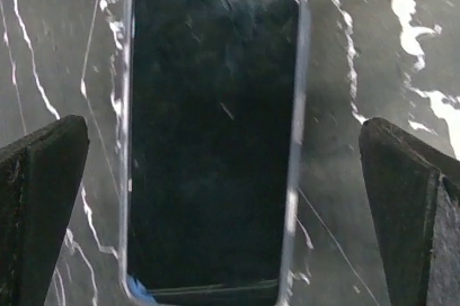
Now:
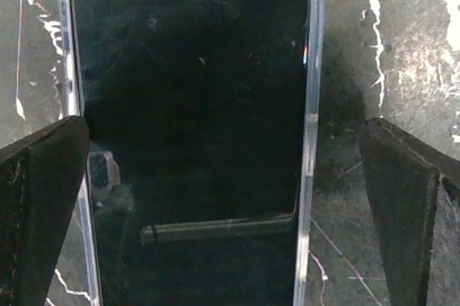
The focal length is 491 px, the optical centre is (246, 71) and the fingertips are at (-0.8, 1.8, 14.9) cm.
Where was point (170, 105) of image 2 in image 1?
[197, 85]
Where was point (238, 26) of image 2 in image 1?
[250, 28]
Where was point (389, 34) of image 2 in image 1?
[359, 40]
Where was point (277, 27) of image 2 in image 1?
[277, 30]
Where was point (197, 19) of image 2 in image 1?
[221, 21]
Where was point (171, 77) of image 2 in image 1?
[199, 63]
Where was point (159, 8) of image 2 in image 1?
[195, 12]
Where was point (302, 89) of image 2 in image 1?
[293, 75]
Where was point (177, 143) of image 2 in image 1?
[199, 116]
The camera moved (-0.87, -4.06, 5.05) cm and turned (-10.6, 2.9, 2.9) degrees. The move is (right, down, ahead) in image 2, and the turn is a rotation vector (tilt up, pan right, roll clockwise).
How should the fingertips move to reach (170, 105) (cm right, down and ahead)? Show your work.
Same point in image 1: (197, 85)
Lens distortion: small
With the camera's turn undone = (197, 85) rotated by (10.6, -2.9, -2.9) degrees = (169, -3)
Disparity in y = -3 - 105 = -108 px
Pixels from centre = -3 - 71 = -74 px
Depth = (focal length * move down - pixels from centre * move ahead) / disparity = (491 * (-4.06) - (-74) * 5.05) / (-108) = (-1993.46 - (-373.7)) / (-108) = -1619.76 / (-108) = 15.0 cm
Right of the camera = (x - centre x) * depth / focal length = (170 - 246) * 15.0 / 491 = -2.3 cm
Down from the camera = (y - centre y) * depth / focal length = (105 - 71) * 15.0 / 491 = 1.0 cm
Offset = (right, down, depth) - fingertips = (-2.3, 1.0, 15.0) - (-0.8, 1.8, 14.9) = (-1.5, -0.8, 0.1) cm
Would the fingertips close on that exact spot? maybe
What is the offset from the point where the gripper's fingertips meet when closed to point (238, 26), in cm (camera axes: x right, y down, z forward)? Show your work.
Same point in image 1: (250, 28)
Lens distortion: small
With the camera's turn undone = (250, 28) rotated by (10.6, -2.9, -2.9) degrees = (220, -66)
Disparity in y = -66 - 26 = -92 px
Pixels from centre = -66 - 71 = -137 px
Depth = (focal length * move down - pixels from centre * move ahead) / disparity = (491 * (-4.06) - (-137) * 5.05) / (-92) = (-1993.46 - (-691.85)) / (-92) = -1301.61 / (-92) = 14.1 cm
Right of the camera = (x - centre x) * depth / focal length = (238 - 246) * 14.1 / 491 = -0.2 cm
Down from the camera = (y - centre y) * depth / focal length = (26 - 71) * 14.1 / 491 = -1.3 cm
Offset = (right, down, depth) - fingertips = (-0.2, -1.3, 14.1) - (-0.8, 1.8, 14.9) = (0.6, -3.1, -0.8) cm
Would the fingertips close on that exact spot? no
